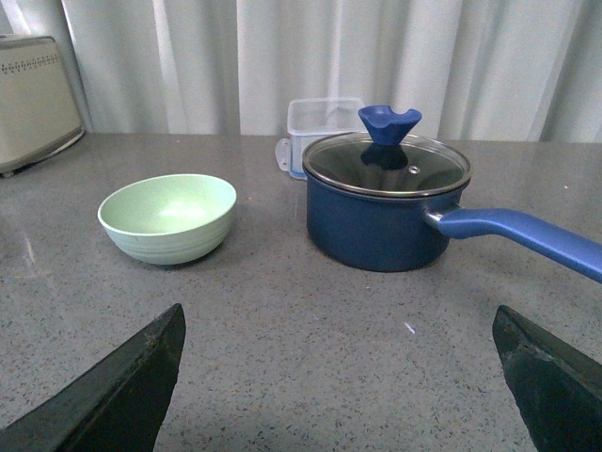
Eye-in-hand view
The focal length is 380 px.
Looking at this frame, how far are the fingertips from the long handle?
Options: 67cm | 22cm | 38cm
22cm
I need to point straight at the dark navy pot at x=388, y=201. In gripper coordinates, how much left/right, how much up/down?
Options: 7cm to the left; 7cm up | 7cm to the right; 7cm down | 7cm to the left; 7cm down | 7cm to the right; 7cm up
7cm to the right; 7cm down
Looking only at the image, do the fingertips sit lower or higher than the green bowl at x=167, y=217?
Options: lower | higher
lower
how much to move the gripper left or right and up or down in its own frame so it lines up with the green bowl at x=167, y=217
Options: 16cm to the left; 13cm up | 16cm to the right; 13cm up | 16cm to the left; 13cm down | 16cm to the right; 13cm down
16cm to the left; 13cm down
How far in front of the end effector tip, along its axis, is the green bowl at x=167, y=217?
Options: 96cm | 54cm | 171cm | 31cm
31cm
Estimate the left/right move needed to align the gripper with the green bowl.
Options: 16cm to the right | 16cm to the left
16cm to the left
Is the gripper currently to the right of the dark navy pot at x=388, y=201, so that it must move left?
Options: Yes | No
No
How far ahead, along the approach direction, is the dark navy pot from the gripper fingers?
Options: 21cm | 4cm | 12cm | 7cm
21cm
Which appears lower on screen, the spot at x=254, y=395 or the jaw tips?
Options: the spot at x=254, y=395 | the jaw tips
the spot at x=254, y=395
